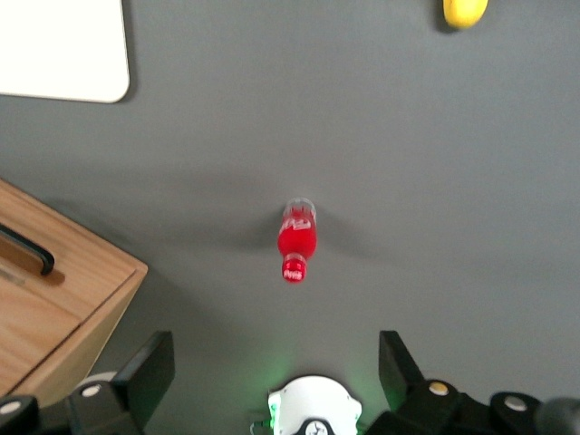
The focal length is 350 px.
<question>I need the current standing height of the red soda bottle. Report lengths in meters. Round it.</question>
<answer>~0.19 m.</answer>
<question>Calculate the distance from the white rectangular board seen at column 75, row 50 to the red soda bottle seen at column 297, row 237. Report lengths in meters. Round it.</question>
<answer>~0.41 m.</answer>
